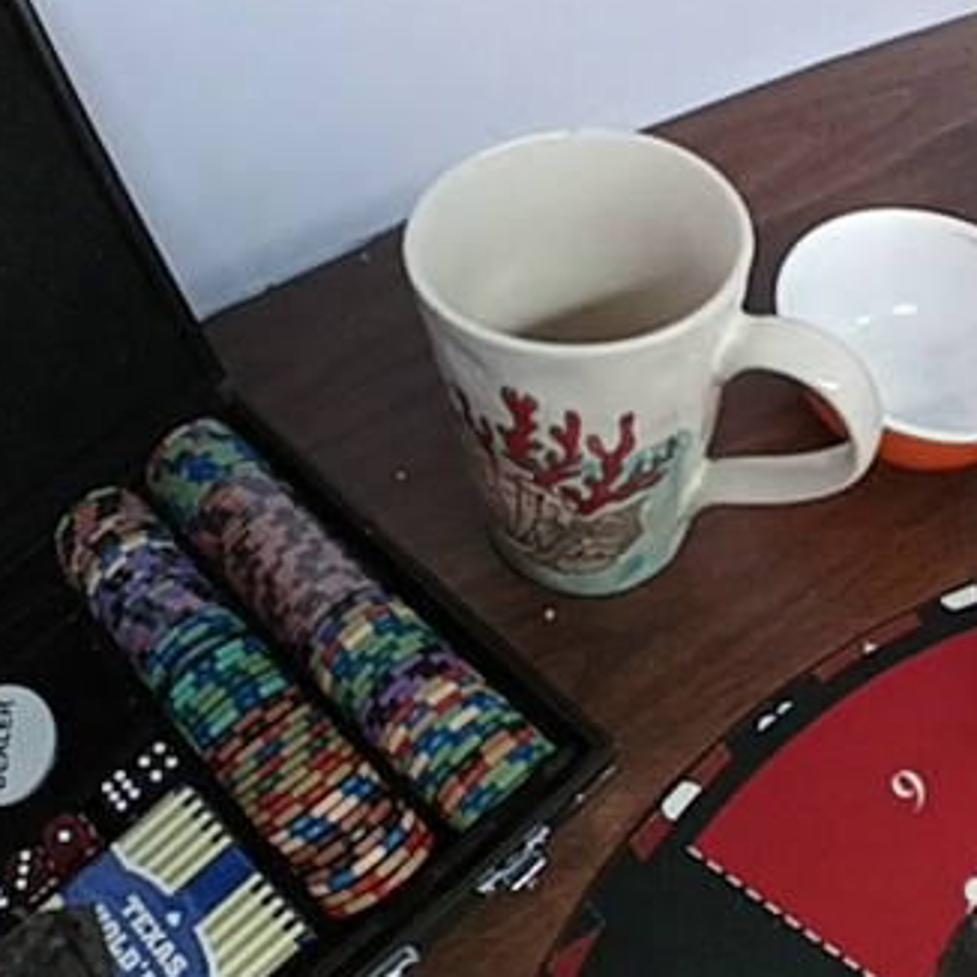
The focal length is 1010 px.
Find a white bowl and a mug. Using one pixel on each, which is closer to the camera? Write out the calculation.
White bowl: pixel (960, 331), depth ≈ 37.8 cm
Mug: pixel (576, 256), depth ≈ 31.5 cm
Comparison: 31.5 < 37.8
Answer: mug
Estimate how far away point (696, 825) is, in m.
0.299
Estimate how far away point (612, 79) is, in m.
0.490
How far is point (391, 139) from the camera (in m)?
0.452
